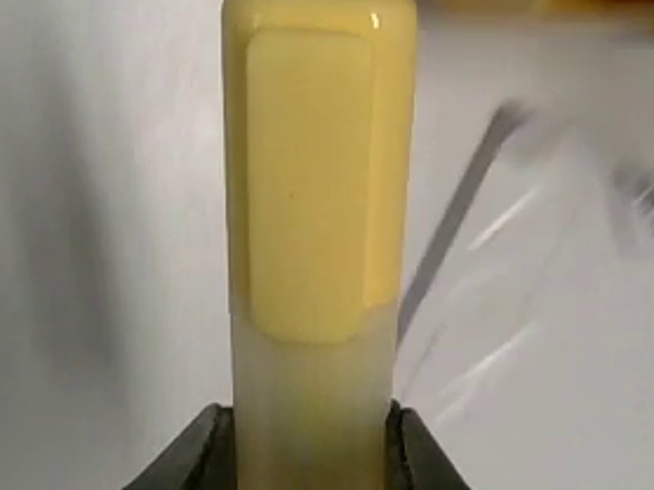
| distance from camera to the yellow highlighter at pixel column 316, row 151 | 11 cm. |
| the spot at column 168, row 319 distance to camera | 28 cm. |
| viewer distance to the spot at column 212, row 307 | 28 cm. |
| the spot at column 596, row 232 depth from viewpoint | 31 cm. |
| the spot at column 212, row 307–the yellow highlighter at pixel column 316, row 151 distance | 18 cm. |
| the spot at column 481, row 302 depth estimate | 30 cm. |
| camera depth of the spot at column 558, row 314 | 31 cm. |
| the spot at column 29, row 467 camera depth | 28 cm. |
